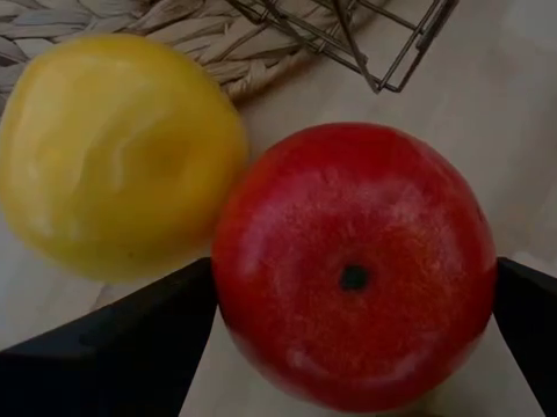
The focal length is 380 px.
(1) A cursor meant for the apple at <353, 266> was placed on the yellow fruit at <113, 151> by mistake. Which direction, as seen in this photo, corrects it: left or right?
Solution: Right.
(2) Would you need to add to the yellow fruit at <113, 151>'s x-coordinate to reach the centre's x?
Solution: Yes.
